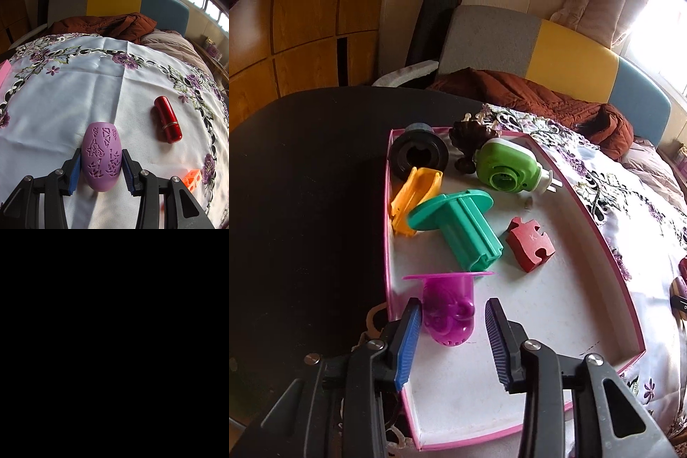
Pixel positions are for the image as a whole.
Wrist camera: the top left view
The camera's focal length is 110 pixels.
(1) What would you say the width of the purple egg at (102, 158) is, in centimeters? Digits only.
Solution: 4.1
